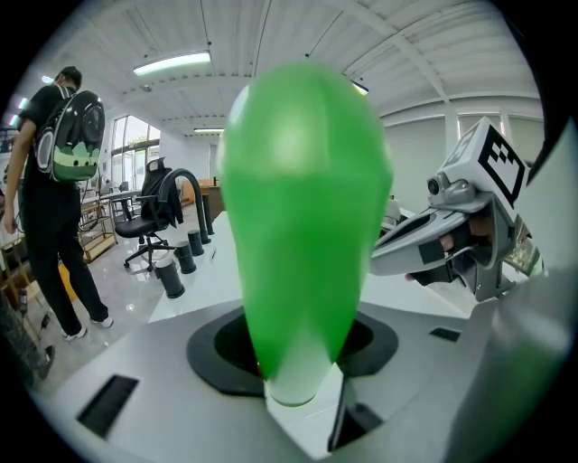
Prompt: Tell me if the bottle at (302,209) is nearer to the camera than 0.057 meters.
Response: yes

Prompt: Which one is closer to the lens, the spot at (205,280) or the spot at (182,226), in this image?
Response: spot at (205,280)

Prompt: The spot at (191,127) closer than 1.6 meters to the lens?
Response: no

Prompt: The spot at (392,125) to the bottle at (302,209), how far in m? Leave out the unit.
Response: 4.00

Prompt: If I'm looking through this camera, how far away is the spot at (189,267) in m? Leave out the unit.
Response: 0.33

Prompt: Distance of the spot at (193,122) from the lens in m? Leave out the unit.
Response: 3.03

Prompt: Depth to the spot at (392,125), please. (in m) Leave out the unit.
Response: 2.22

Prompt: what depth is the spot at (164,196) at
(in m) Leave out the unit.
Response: 0.28

